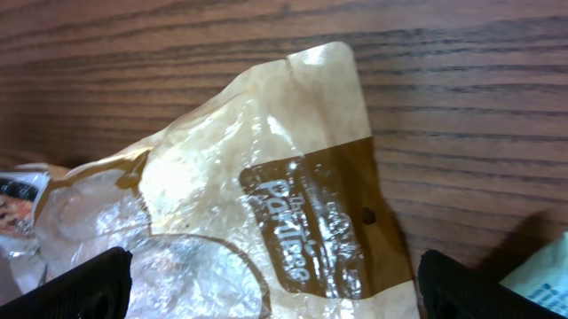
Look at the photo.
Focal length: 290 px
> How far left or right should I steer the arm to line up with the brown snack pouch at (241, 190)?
18 mm to the left.
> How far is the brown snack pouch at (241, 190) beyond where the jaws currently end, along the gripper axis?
Around 43 mm.
